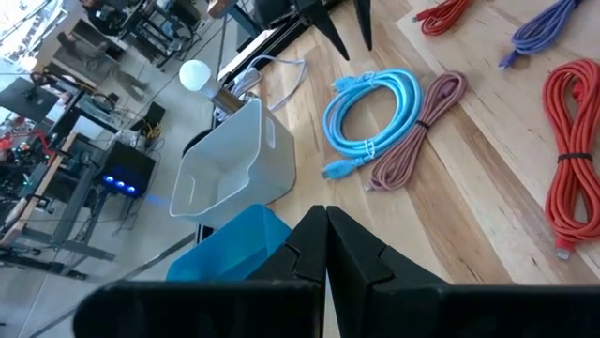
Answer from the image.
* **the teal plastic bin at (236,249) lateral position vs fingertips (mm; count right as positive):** -99
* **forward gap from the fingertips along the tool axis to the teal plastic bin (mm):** 252
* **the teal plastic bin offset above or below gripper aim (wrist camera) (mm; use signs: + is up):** -182
